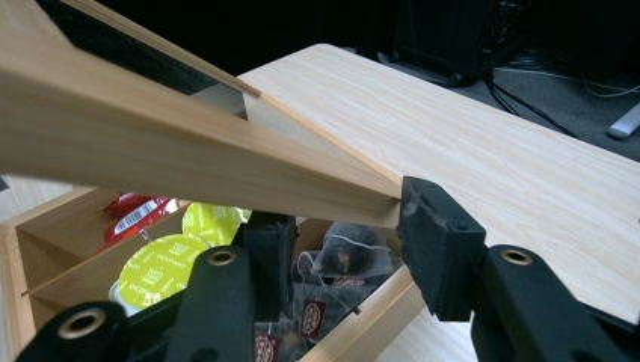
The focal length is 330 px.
(1) Tell me the distance from the viewpoint to the spot at [257, 267]. Measure in metres. Tell me briefly.
Solution: From the viewpoint of this photo, the spot at [257, 267] is 0.075 meters away.
(2) The spot at [423, 29] is how far from the camera in metres? Tell me briefly.
Solution: In this image, the depth of the spot at [423, 29] is roughly 1.566 meters.
(3) From where this photo was taken, how far away is the spot at [443, 33] in metres? Tell me briefly.
Solution: The spot at [443, 33] sits 1.540 meters from the camera.
